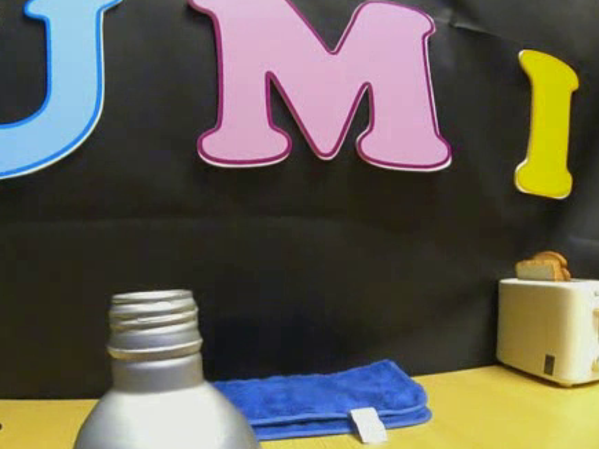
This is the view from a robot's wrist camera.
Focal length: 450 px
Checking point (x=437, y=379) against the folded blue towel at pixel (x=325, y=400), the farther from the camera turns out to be point (x=437, y=379).
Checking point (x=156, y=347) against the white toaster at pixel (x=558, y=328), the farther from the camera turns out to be the white toaster at pixel (x=558, y=328).
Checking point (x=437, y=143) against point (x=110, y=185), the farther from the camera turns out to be point (x=437, y=143).
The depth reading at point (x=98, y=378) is 466 millimeters.
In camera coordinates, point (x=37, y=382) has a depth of 443 millimeters.
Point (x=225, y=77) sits 519 millimeters from the camera.
